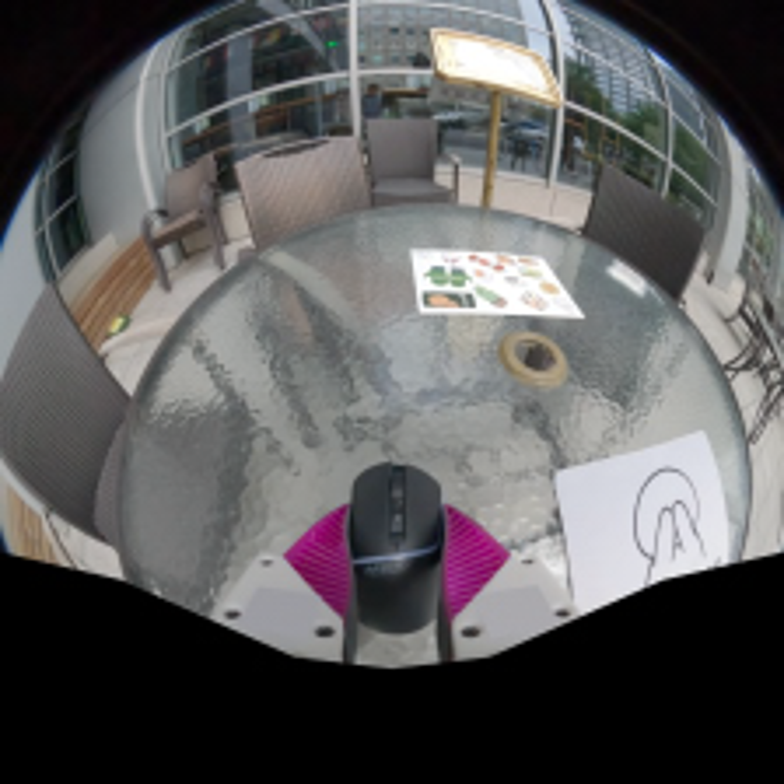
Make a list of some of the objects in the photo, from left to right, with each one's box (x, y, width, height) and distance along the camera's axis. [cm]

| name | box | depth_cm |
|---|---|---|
| gray wicker chair | [140, 154, 88, 136] | 173.9 |
| gray wicker chair | [234, 136, 137, 116] | 90.1 |
| gray wicker chair | [368, 119, 94, 87] | 171.2 |
| paper with food pictures | [410, 248, 174, 70] | 36.9 |
| beige ring | [497, 332, 70, 56] | 29.5 |

